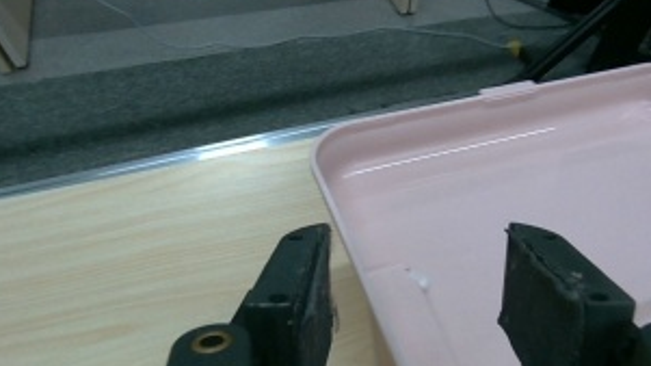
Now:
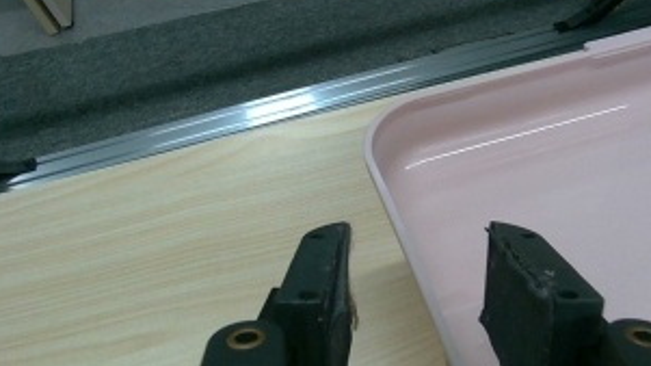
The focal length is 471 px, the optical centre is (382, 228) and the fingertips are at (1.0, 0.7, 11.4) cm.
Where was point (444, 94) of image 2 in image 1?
[371, 122]
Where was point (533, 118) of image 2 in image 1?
[444, 142]
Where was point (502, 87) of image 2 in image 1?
[417, 119]
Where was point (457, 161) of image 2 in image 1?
[386, 172]
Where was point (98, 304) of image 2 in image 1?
[66, 301]
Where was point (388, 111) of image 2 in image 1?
[327, 133]
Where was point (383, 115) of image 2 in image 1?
[324, 136]
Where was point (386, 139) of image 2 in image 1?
[327, 155]
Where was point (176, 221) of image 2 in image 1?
[142, 231]
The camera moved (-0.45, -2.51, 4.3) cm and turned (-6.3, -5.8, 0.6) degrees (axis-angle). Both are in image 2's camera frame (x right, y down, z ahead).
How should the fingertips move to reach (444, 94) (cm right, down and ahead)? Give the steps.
Same point in image 1: (371, 122)
Lens distortion: small
Without the rotation = (371, 122) rotated by (6.3, 5.8, -0.6) degrees = (418, 65)
Shift in y = 65 - 94 = -29 px
Pixels from centre = 65 - 228 = -163 px
Depth = (focal length · move down - pixels from centre · move ahead) / shift = (471 · (-2.51) - (-163) · 4.3) / (-29) = (-1182.21 - (-700.9)) / (-29) = -481.31 / (-29) = 16.6 cm
Right of the camera = (x - centre x) · depth / focal length = (444 - 382) · 16.6 / 471 = 2.2 cm
Down from the camera = (y - centre y) · depth / focal length = (94 - 228) · 16.6 / 471 = -4.7 cm
Offset = (right, down, depth) - fingertips = (2.2, -4.7, 16.6) - (1.0, 0.7, 11.4) = (1.2, -5.4, 5.2) cm
Between the fingers? no
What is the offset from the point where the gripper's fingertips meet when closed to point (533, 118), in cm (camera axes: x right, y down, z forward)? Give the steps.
Same point in image 1: (444, 142)
Lens distortion: small
Without the rotation = (444, 142) rotated by (6.3, 5.8, -0.6) degrees = (495, 84)
Shift in x = 495 - 533 = -38 px
Pixels from centre = 495 - 382 = 113 px
Depth = (focal length · move right - pixels from centre · move ahead) / shift = (471 · (-0.45) - 113 · 4.3) / (-38) = (-211.95 - 485.9) / (-38) = -697.85 / (-38) = 18.4 cm
Right of the camera = (x - centre x) · depth / focal length = (533 - 382) · 18.4 / 471 = 5.9 cm
Down from the camera = (y - centre y) · depth / focal length = (118 - 228) · 18.4 / 471 = -4.3 cm
Offset = (right, down, depth) - fingertips = (5.9, -4.3, 18.4) - (1.0, 0.7, 11.4) = (4.9, -5.0, 7.0) cm
Between the fingers? no
